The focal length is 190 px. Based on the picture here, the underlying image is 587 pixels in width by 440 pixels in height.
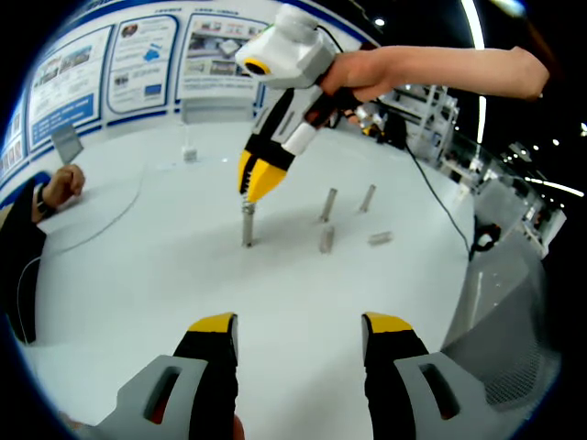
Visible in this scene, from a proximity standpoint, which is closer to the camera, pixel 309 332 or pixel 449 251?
pixel 309 332

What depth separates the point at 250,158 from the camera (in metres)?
0.193

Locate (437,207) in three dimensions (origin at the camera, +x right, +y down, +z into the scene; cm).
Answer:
(49.0, -5.9, 54.8)

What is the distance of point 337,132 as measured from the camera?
1.299 metres

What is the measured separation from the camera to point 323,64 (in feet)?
0.413

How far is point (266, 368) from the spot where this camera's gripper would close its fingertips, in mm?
73

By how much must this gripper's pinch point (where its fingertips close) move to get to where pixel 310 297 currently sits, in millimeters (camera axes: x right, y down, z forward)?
(11, 21, 88)

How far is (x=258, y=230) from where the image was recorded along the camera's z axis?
0.273 meters

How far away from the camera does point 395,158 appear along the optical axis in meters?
1.076

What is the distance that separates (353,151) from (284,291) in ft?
2.694

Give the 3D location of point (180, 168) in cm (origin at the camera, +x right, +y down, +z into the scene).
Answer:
(-27.3, -13.2, 38.3)

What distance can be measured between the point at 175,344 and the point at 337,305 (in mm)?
172

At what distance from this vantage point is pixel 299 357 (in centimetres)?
14.7

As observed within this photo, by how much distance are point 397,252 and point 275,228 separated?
8.15 inches

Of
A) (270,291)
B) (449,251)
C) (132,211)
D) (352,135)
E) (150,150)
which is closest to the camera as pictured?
(270,291)

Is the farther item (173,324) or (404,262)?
(404,262)

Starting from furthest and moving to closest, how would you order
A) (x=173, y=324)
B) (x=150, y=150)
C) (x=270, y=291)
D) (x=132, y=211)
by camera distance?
(x=150, y=150) → (x=132, y=211) → (x=270, y=291) → (x=173, y=324)

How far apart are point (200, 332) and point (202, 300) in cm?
12.3

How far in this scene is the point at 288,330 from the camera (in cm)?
16.7

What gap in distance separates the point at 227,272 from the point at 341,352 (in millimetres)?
149

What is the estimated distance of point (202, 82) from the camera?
1410 millimetres

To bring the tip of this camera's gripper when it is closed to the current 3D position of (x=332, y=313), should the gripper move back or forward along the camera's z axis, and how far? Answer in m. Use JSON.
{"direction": "forward", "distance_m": 0.075}

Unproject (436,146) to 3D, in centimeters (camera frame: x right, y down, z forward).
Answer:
(231.0, -130.4, 243.7)

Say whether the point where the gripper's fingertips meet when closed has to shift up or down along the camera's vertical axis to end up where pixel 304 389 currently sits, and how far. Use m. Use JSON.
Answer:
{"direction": "down", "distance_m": 0.082}

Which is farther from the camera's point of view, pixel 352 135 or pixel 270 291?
pixel 352 135

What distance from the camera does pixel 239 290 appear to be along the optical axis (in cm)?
19.2

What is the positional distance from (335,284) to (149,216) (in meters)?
0.289
